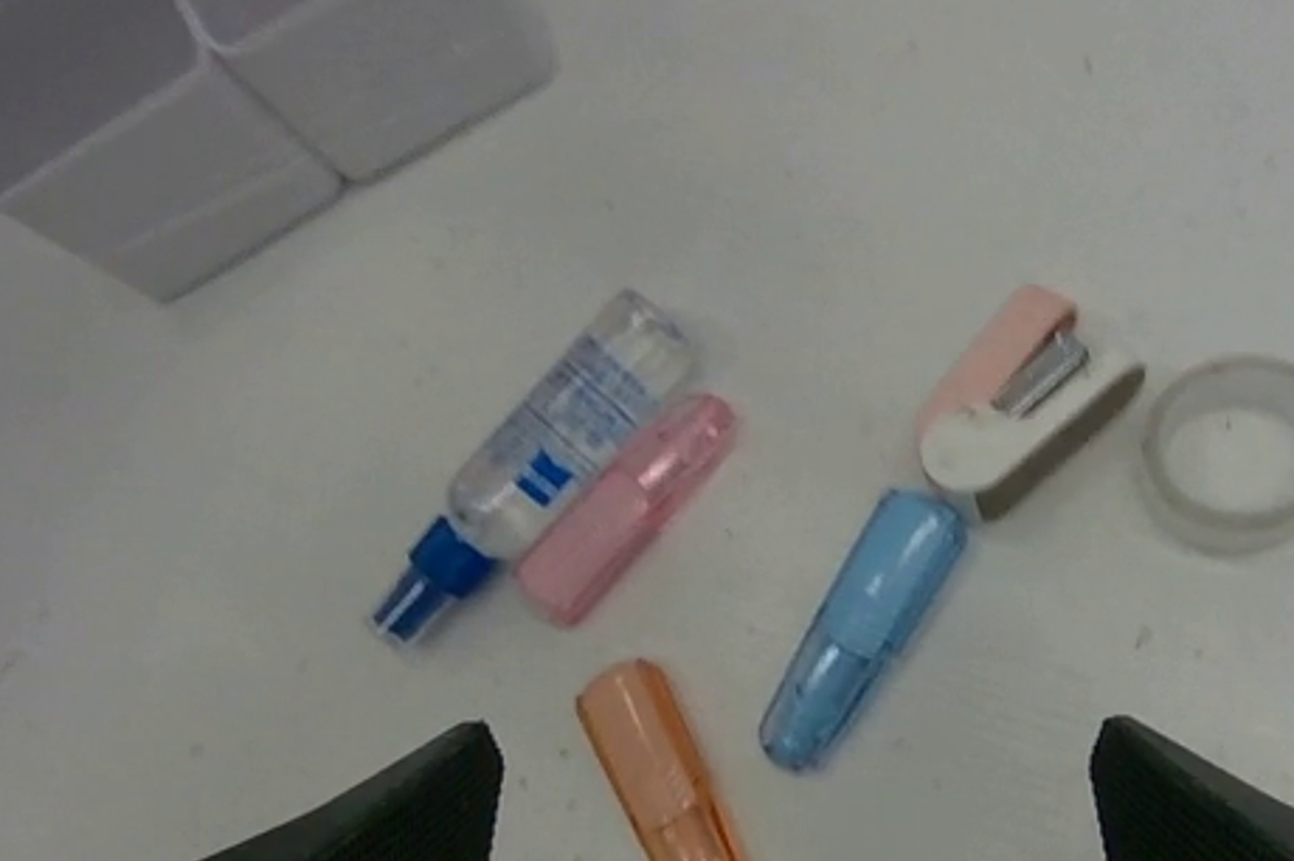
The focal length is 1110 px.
Q: With x increasing to the right across the image, is the x-coordinate of the blue cap at column 907, row 550 less than that of the orange highlighter at column 631, row 716?
A: no
Q: Which side of the frame, left or right, would you cut away to lose the blue cap at column 907, row 550 while keeping the orange highlighter at column 631, row 716?
A: right
